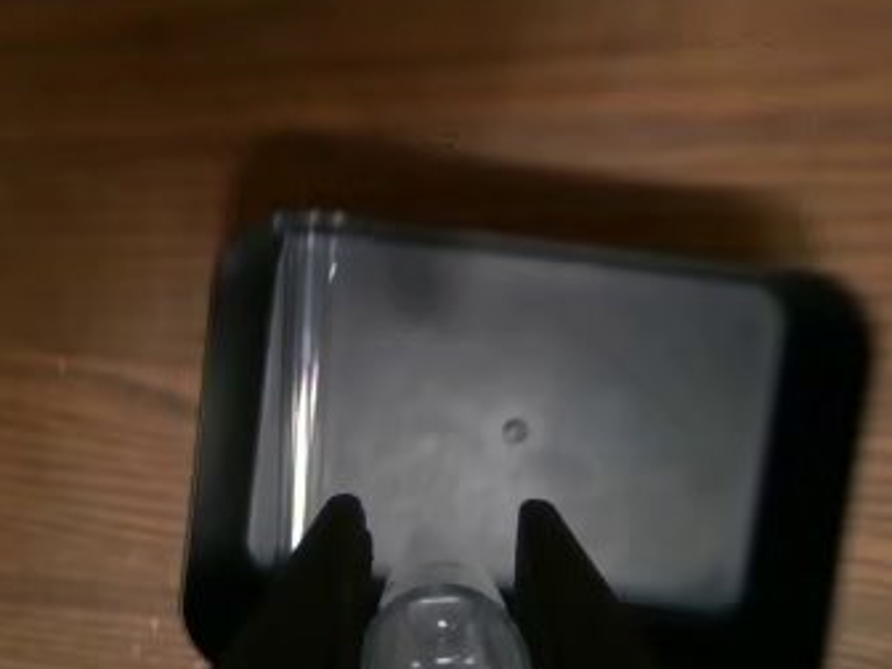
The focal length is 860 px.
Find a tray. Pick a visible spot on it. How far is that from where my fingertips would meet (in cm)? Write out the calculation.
Where the fingertips would meet: pixel (444, 550), depth ~ 9.7 cm
Tray: pixel (633, 420), depth ~ 28.0 cm
Forward = object depth - fingertip depth = 28.0 - 9.7 = 18.3 cm
Right of the fingertips ~ 6.2 cm
Down from the fingertips ~ 2.5 cm
Distance = sqrt(forward**2 + right**2 + down**2) = sqrt(18.3**2 + 6.2**2 + 2.5**2) = 19.5 cm
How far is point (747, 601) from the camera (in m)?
0.28
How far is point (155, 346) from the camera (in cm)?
27.3
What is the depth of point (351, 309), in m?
0.27
